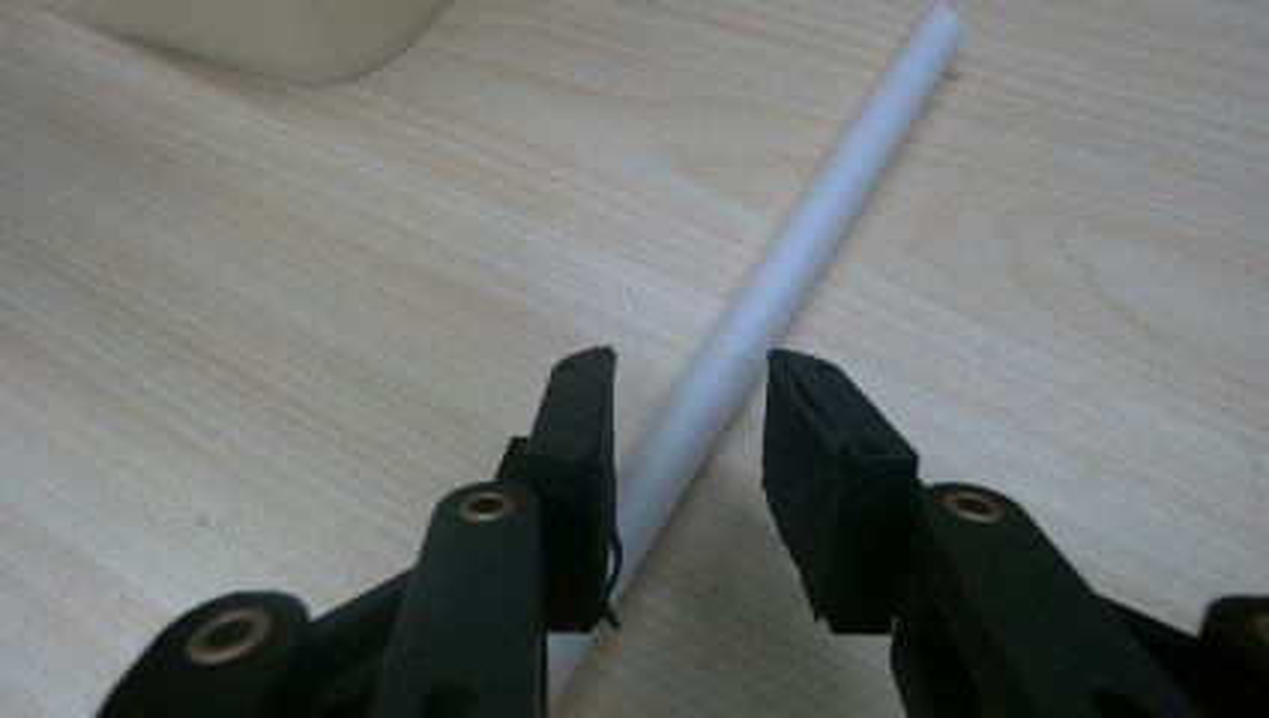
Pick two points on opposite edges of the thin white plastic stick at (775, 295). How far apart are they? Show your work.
Physical span ≈ 1.1 cm
Edge pixels: (750, 279), (795, 307)
Span in the image = √((795 − 750)² + (307 − 279)²) = 53 px
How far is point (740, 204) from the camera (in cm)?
14.9
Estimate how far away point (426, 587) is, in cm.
5.7
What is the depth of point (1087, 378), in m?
0.13
